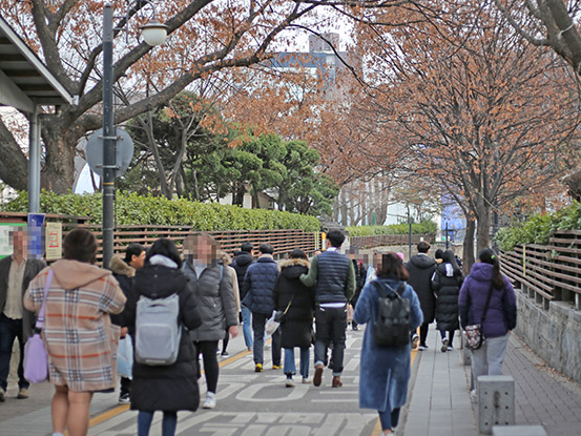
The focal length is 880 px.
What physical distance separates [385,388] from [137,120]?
29.8 meters

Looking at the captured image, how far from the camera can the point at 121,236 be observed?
58.5 ft

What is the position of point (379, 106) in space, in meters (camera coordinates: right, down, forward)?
(3.11, -3.88, 30.52)

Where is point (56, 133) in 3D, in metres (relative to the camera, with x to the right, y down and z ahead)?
(-4.78, -1.72, 18.11)

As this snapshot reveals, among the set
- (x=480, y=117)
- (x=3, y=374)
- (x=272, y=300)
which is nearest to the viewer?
(x=3, y=374)

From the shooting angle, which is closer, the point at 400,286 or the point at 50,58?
the point at 400,286

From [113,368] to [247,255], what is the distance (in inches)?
330

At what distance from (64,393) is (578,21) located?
686 inches

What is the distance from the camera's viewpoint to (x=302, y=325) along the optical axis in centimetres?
1125

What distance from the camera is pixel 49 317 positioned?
6.52m

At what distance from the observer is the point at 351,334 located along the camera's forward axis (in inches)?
768

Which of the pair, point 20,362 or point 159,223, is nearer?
point 20,362

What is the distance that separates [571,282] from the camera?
42.3ft

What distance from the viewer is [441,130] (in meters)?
28.3

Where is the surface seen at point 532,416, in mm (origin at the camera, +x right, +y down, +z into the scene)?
(2490, 2046, 9060)

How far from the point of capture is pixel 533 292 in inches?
715

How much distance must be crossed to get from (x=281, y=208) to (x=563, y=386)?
39.3 metres

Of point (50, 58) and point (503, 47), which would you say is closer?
point (50, 58)

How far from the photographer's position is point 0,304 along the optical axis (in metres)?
9.73

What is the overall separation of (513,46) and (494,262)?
62.4ft

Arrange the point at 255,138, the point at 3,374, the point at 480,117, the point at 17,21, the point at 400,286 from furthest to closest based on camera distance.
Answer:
the point at 255,138 → the point at 480,117 → the point at 17,21 → the point at 3,374 → the point at 400,286

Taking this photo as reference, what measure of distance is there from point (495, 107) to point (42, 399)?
63.2ft

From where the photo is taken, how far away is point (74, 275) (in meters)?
6.50
